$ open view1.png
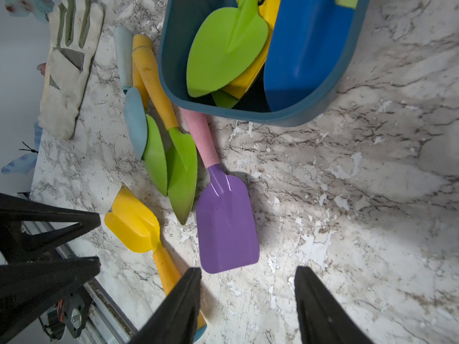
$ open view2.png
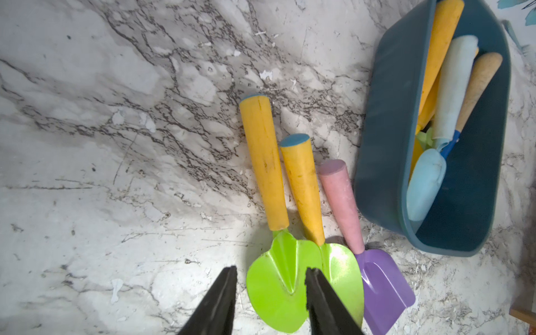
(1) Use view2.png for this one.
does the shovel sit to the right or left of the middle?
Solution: Right
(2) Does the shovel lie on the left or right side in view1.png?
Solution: Left
